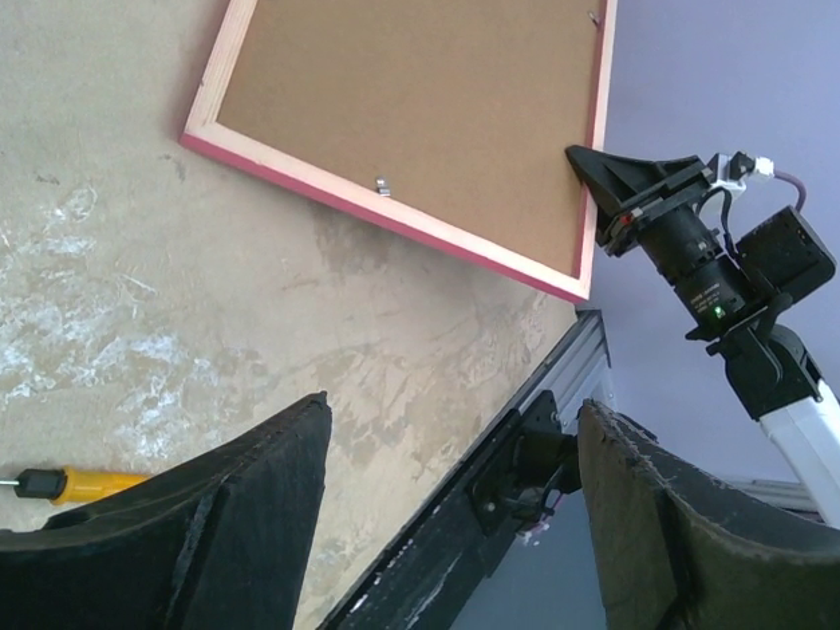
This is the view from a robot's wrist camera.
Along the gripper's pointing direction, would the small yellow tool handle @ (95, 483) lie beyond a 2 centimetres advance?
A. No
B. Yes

B. Yes

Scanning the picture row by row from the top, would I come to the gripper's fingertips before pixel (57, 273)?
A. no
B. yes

A. no

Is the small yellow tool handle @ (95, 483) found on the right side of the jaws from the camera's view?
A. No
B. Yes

A. No

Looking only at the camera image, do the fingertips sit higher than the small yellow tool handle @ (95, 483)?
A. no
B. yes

B. yes

